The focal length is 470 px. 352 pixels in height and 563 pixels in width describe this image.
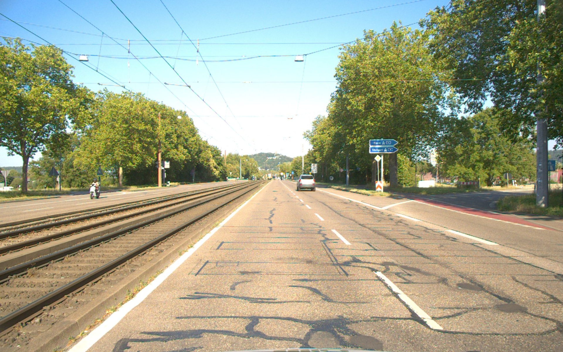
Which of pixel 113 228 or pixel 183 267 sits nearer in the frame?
pixel 183 267

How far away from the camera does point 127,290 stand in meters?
5.97

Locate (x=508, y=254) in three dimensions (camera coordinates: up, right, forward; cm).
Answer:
(-157, 453, 962)

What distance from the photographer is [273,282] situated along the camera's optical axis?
6998 millimetres

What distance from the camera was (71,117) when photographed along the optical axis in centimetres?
4387

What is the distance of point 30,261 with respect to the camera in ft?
31.3

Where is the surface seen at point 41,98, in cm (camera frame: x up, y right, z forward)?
(562, -1932, 3733)

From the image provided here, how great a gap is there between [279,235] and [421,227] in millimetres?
4852

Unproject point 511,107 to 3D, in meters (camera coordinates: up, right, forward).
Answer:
(5.04, 18.28, 38.33)

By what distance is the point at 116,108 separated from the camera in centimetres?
6681

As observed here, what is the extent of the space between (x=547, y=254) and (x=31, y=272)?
9.90 metres

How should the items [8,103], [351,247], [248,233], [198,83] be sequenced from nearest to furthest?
[351,247] < [248,233] < [198,83] < [8,103]

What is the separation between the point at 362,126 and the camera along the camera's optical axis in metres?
58.1

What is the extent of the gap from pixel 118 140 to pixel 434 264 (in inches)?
2544

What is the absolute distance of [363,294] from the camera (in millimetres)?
6226

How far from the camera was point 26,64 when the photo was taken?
4048 centimetres

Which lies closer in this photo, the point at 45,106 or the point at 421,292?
the point at 421,292

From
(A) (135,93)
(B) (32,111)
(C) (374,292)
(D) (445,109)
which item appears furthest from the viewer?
(A) (135,93)

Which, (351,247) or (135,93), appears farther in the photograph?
(135,93)

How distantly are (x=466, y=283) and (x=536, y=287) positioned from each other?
3.04 feet

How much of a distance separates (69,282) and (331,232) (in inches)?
279

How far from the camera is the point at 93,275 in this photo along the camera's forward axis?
8.30 metres

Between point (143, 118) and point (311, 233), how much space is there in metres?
62.6
